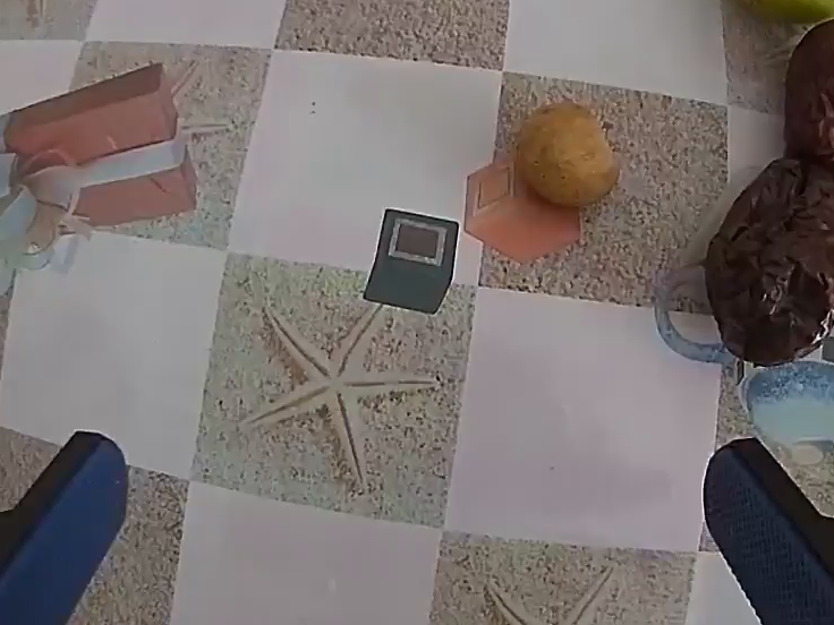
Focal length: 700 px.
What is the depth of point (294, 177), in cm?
18.6
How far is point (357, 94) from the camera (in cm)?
19.2
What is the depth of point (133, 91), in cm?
19.7
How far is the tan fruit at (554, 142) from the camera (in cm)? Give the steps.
True size ≈ 2.7 cm
Opposite edges: (539, 106), (584, 208)
Size in pixels = √((584 - 539)² + (208 - 106)²) = 111 px
Depth = focal length × true size / size in pixels = 700 × 2.7 / 111 = 17.0 cm
